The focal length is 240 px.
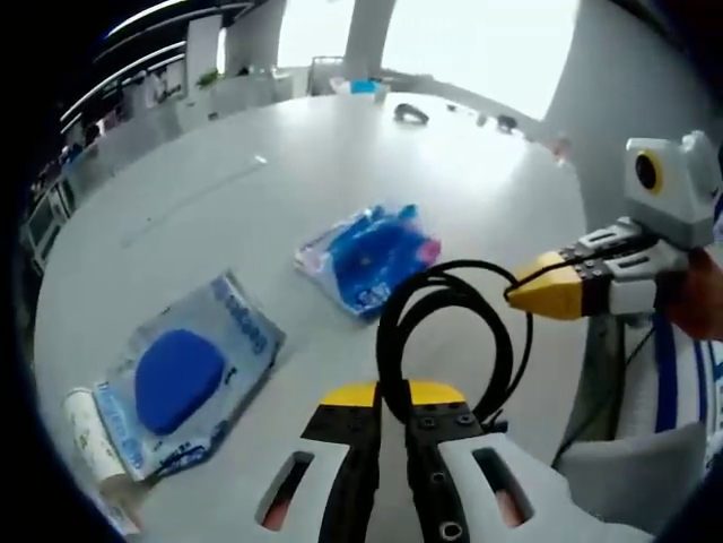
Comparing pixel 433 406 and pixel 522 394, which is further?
pixel 522 394

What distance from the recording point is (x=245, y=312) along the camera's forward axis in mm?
169

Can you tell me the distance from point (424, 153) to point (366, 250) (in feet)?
1.217

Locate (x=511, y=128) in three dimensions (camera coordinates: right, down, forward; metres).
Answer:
(0.748, -0.885, 1.063)

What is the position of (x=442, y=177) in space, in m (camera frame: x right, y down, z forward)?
(0.109, -0.190, 0.412)

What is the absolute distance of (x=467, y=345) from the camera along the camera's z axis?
0.206 m

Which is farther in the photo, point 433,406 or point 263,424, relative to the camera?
point 263,424

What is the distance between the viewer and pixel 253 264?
22.6 cm

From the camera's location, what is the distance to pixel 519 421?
163mm

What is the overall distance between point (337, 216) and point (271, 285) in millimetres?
125

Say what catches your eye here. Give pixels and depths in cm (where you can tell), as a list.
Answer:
- white table (226, 192): 29.8 cm
- clear packet (186, 373)
- blue tissue pack (367, 255): 23.2 cm
- coiled black cable (452, 328)

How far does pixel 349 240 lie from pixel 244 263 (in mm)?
121

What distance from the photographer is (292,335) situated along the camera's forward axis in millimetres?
187

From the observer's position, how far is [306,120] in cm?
55.4

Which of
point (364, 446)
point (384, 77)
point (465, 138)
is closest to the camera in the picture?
point (364, 446)

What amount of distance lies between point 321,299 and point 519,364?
202 millimetres

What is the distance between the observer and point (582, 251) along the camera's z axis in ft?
0.392

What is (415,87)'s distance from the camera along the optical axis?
1.801 meters
